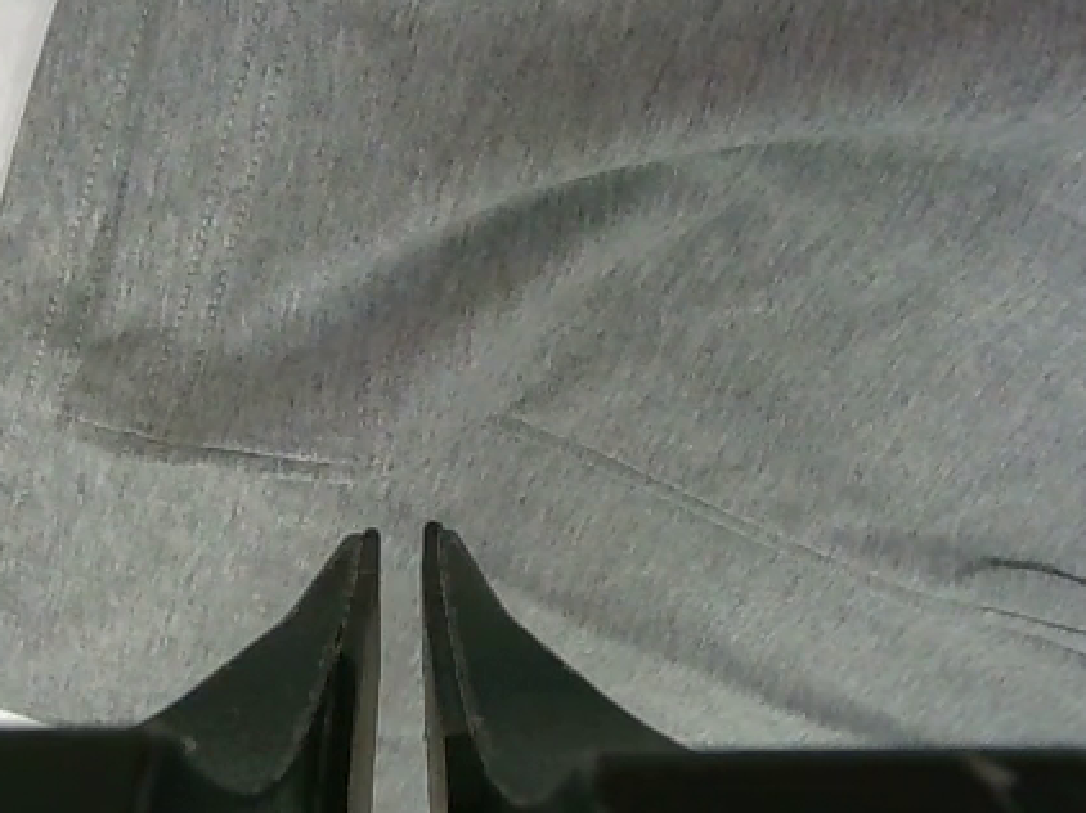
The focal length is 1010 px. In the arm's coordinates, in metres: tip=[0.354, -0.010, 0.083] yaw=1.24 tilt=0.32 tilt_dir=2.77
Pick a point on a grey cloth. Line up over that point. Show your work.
Grey cloth: at (683, 201)
Going straight down, the gripper lands at: (395, 344)
Error right in the image ≈ 0.056 m
Error up in the image ≈ 0.029 m
Image right, in the arm's axes = (cos(yaw), sin(yaw)) = (cos(1.24), sin(1.24)) = (0.325, 0.946)
Image up, in the arm's axes = (-sin(yaw), cos(yaw)) = (-0.946, 0.325)
Move = error right · image right + error up · image up = 0.056 · (0.325, 0.946) + 0.029 · (-0.946, 0.325) = (-0.009, 0.062) m
Goal = tip + move = (0.354, -0.010) + (-0.009, 0.062) = (0.345, 0.052) m
Length of the move = √((-0.009)² + 0.062²) = 0.063 m
Lined up already (within 0.02 m)? 0.063 ≥ 0.02, so no
